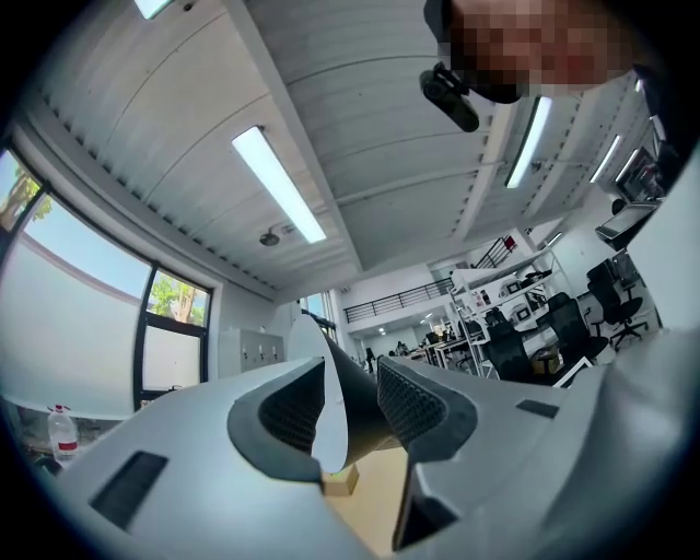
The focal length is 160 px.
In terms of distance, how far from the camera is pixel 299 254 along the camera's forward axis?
2.404 metres

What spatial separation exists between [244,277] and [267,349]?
1262 mm

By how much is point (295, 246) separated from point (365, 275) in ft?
4.406

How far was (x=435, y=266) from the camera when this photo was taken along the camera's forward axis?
5.225 m

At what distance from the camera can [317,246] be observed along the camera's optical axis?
235.6 cm

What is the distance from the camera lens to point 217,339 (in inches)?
67.93

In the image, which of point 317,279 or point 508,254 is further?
point 508,254

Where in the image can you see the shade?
(352, 397)

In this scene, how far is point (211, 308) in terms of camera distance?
1.963 metres

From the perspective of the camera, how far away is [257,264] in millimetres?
2380

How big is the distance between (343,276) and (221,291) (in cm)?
198.0

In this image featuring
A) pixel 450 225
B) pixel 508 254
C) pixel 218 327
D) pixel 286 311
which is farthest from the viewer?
pixel 508 254

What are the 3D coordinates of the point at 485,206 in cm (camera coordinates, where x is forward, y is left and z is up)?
(219.8, -217.0, 120.5)

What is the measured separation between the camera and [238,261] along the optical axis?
220.8 cm

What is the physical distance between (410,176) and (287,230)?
154.5 centimetres

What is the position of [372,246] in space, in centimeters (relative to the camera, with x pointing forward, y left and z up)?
(265.5, -30.2, 52.5)

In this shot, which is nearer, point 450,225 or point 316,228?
point 316,228

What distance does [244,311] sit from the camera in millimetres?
2377
